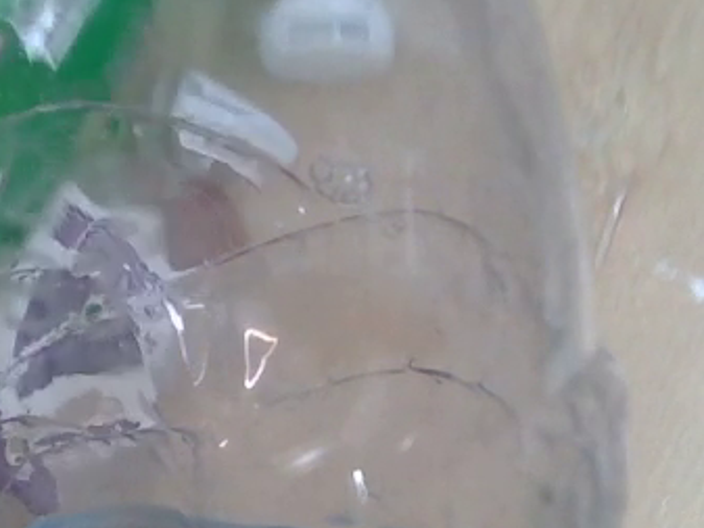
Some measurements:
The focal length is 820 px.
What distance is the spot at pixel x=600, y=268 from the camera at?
About 10.4 in.
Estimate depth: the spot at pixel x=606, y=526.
Somewhere near 10.2 in.
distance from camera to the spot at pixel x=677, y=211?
Maybe 10.4 in.
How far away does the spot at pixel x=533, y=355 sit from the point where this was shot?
Around 10.4 in.
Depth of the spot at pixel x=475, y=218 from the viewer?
Somewhere near 10.5 in.
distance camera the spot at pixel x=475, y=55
Approximately 10.6 in.
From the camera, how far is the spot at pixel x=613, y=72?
10.5 in.
